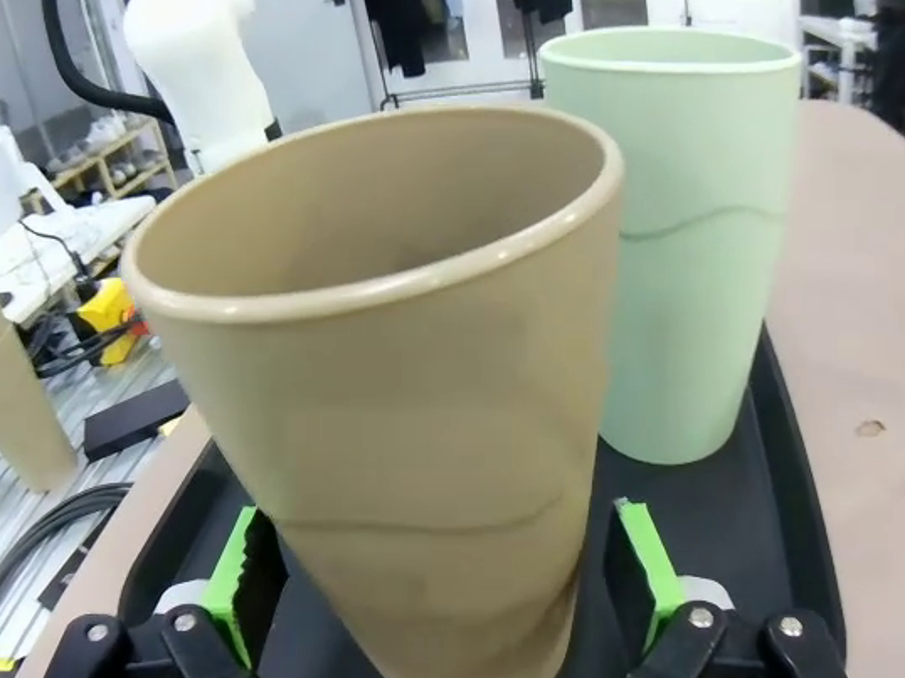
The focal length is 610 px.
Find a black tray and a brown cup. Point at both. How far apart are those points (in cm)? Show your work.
Black tray: at (739, 519), depth: about 20.4 cm
Brown cup: at (375, 300), depth: about 6.5 cm
Offset in the image plane: about 13.9 cm
Depth offset = 20.4 - 6.5 = 13.9 cm
Straight-line distance = sqrt(offset in the image plane^2 + depth offset^2) = sqrt(13.9^2 + 13.9^2) = 19.7 cm
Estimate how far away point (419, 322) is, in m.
0.07
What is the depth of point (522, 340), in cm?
7.4
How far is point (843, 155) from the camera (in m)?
0.48
